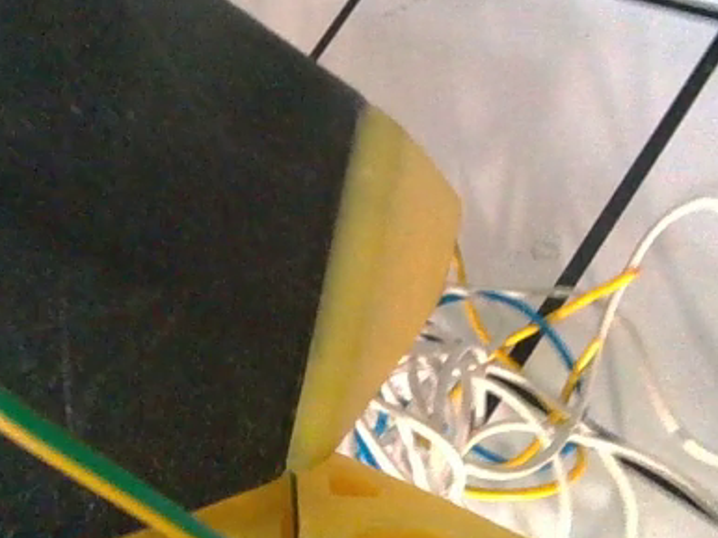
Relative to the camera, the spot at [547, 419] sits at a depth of 0.164 m.
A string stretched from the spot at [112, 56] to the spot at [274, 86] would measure 0.013 m.
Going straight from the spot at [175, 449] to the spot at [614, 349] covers 0.124 m.
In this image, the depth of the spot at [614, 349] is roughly 0.164 m.
